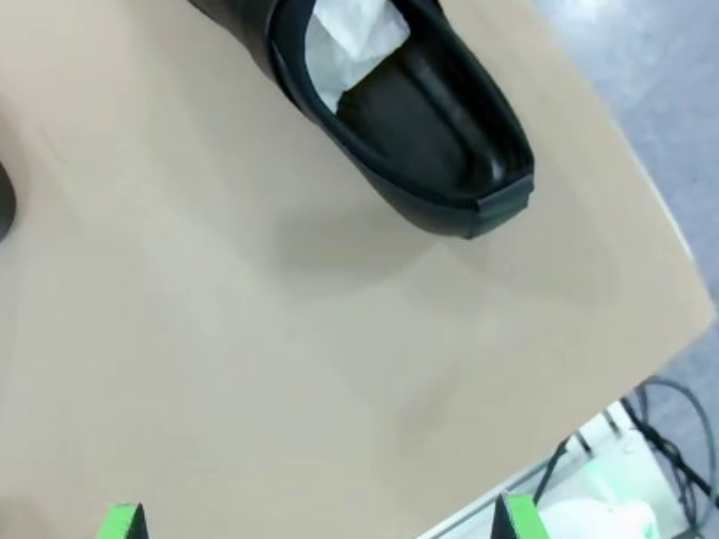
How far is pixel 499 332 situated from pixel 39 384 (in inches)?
10.61

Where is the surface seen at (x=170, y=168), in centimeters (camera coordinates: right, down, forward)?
(-9.9, -5.5, 32.8)

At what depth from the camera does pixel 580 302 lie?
351 mm

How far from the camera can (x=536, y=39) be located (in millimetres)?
323

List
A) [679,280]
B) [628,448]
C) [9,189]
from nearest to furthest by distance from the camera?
[9,189], [679,280], [628,448]

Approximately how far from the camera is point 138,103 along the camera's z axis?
1.051ft

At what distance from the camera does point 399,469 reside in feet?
1.194

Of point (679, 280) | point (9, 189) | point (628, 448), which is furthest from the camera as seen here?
point (628, 448)

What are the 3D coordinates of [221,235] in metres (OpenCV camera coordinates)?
(-0.073, -0.019, 0.335)

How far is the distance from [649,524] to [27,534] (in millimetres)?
505

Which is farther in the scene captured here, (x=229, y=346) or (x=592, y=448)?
(x=592, y=448)

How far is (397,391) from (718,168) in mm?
1194

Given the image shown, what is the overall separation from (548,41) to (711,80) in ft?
3.715

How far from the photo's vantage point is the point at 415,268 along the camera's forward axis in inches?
13.51

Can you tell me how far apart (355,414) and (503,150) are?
173mm

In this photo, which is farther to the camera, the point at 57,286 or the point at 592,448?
the point at 592,448

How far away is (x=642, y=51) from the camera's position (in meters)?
1.191

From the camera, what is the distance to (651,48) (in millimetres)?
1189

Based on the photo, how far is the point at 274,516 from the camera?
1.202ft

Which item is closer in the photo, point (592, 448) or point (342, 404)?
point (342, 404)

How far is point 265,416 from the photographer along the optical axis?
35.5cm

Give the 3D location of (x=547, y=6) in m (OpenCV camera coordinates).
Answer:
(0.378, -0.529, 1.179)

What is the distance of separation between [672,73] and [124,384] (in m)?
1.258
